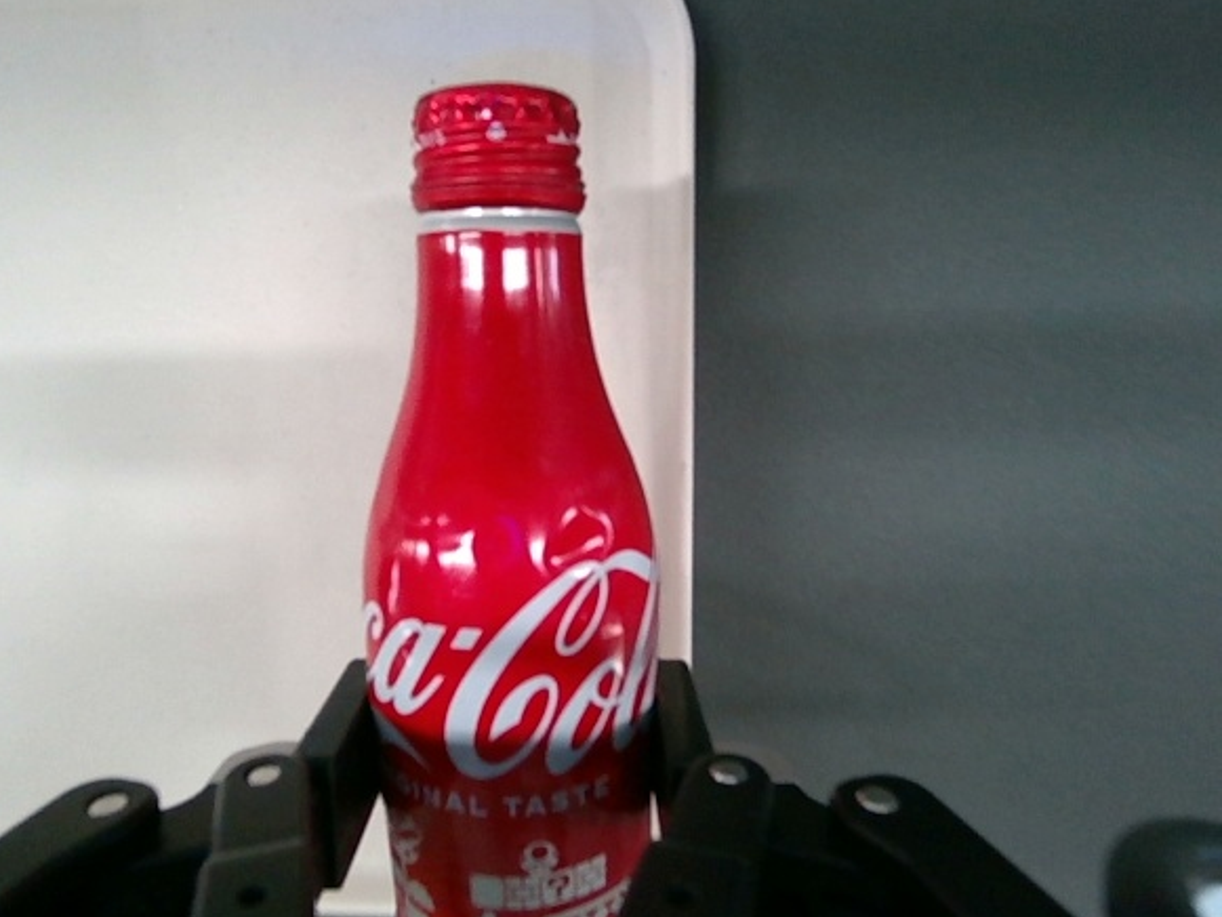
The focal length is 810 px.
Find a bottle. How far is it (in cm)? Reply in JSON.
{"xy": [510, 537], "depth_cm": 12.1}
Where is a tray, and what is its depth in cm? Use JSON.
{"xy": [144, 219], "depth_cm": 22.1}
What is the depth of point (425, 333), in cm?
13.0
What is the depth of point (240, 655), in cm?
23.8
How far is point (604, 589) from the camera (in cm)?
12.5
